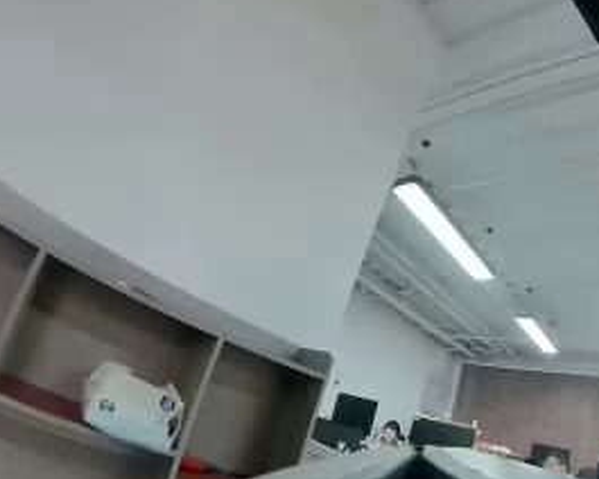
distance from camera to the surface at (x=570, y=251) - 2.38 metres
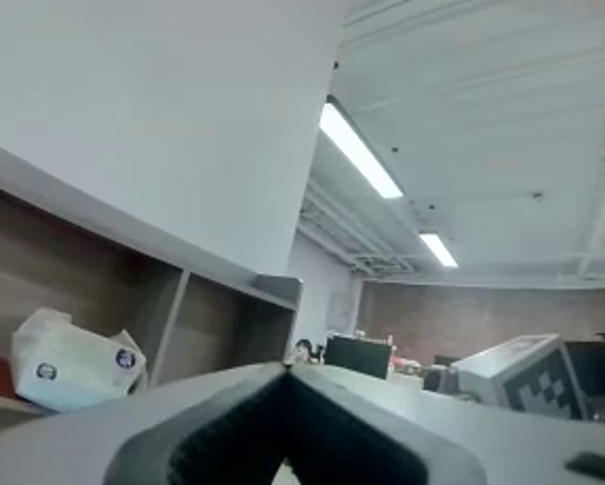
distance from camera to the surface at (x=388, y=159) - 3.02 metres
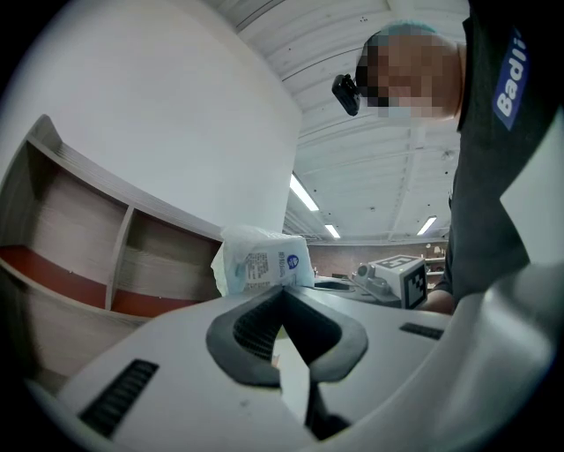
distance from camera to the surface at (x=318, y=160) - 2.07 metres
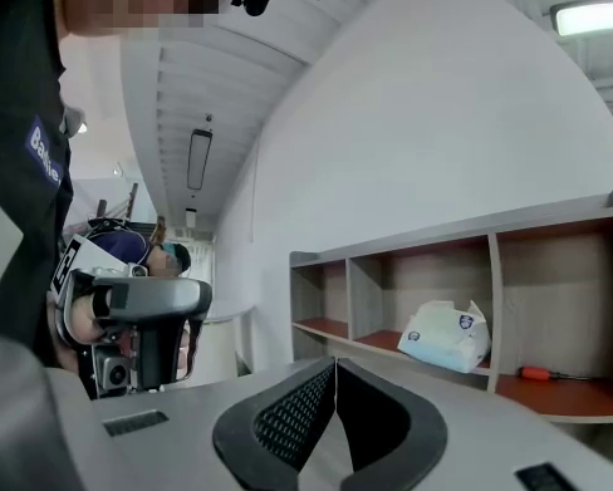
distance from camera to the surface at (x=282, y=219) - 1.15 metres
